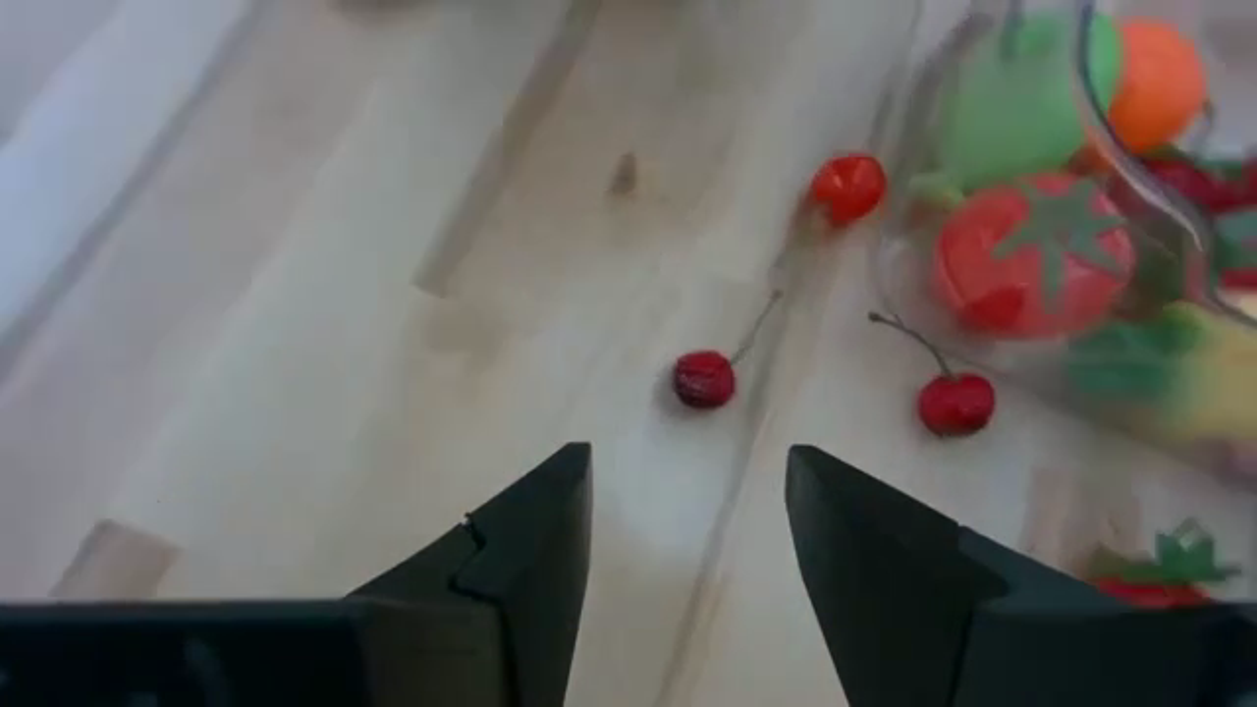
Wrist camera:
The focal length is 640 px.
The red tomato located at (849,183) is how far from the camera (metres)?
0.219 metres

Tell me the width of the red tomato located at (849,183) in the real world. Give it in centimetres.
2.4 centimetres

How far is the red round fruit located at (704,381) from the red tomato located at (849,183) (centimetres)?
8.9 centimetres

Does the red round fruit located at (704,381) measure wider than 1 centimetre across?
yes

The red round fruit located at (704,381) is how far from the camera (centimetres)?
19.5 centimetres

